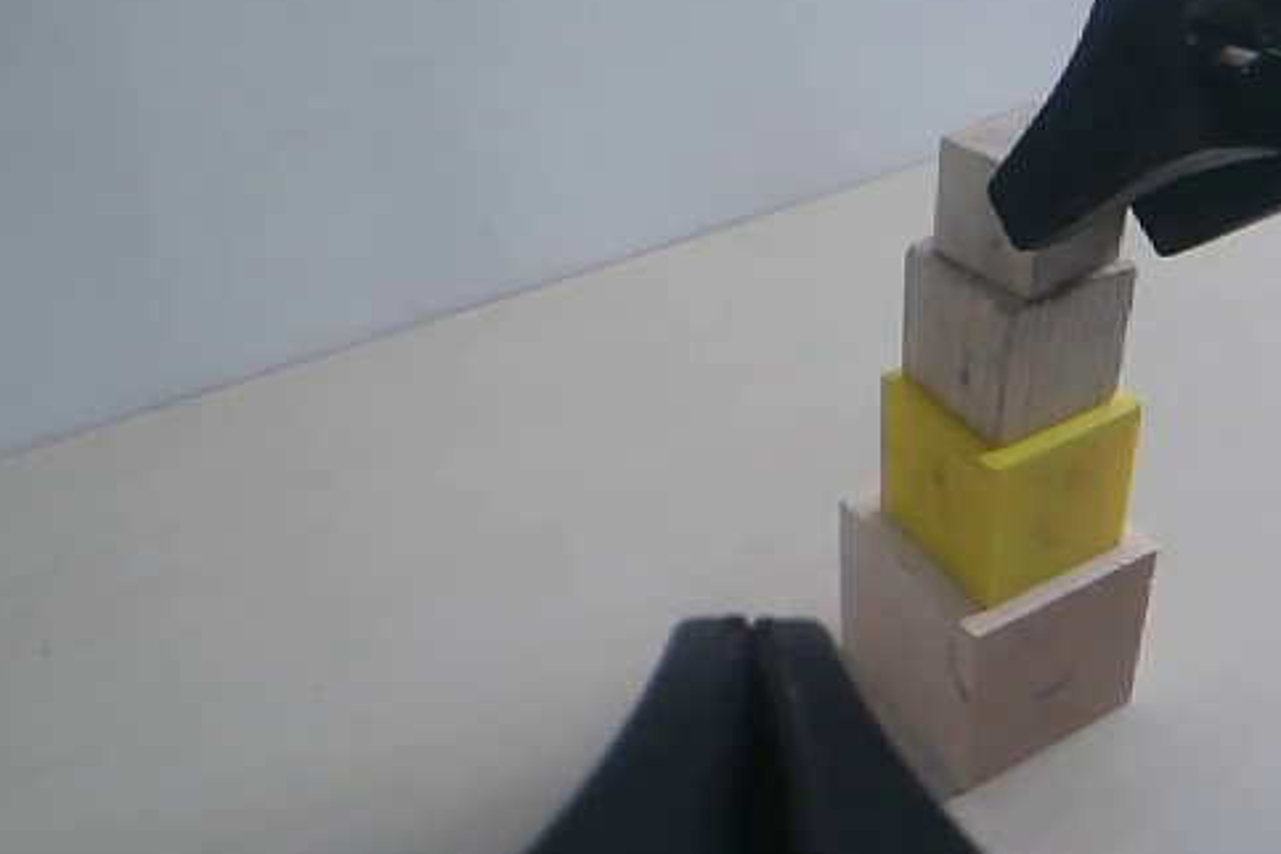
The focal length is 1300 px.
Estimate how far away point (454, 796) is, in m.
0.435
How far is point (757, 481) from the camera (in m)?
0.556
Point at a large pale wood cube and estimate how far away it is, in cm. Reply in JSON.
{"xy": [974, 690], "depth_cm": 39.9}
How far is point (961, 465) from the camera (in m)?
0.376
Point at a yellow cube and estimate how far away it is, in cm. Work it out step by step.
Pixel: (1009, 518)
Endpoints: (885, 484), (1128, 506)
Apparent size = sqrt((1128 - 885)^2 + (506 - 484)^2) = 244 px
Actual size: about 7.4 cm
Depth = focal length * actual size / apparent size = 1300 * 7.4 / 244 = 39.4 cm
